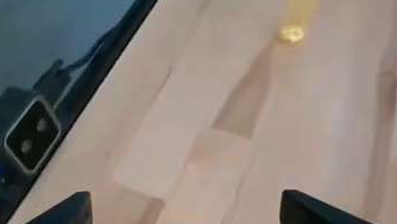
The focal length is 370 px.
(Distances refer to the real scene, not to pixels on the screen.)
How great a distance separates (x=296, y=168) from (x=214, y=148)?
0.191ft

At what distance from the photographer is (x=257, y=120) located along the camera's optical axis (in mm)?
286

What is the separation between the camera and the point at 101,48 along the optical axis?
0.324 m

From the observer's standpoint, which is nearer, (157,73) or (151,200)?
(151,200)

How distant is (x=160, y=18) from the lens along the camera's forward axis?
1.163 ft

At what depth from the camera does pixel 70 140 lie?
0.269 meters

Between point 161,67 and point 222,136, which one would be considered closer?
point 222,136

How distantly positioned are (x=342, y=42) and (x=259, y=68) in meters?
0.080

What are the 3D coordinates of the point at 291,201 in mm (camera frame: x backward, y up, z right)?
(-100, -24, 25)

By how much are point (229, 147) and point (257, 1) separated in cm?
16.9

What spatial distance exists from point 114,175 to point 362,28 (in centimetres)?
25.6

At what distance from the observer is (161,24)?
0.350m

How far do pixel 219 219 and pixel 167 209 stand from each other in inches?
1.37

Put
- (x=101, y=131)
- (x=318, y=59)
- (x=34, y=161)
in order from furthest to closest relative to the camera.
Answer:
(x=318, y=59)
(x=101, y=131)
(x=34, y=161)

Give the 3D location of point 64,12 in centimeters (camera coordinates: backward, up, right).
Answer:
(-161.9, 44.6, -60.3)

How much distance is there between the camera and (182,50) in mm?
330

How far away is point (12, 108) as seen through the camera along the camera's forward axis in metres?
0.221

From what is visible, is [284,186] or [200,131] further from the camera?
[200,131]

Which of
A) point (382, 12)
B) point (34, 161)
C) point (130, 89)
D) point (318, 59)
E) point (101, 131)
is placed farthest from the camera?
point (382, 12)

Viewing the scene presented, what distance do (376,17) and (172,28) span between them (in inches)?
7.31

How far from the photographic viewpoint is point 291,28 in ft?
1.086

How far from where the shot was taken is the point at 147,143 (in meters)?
0.270

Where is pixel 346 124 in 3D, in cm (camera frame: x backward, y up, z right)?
(-28.6, -1.0, 10.9)
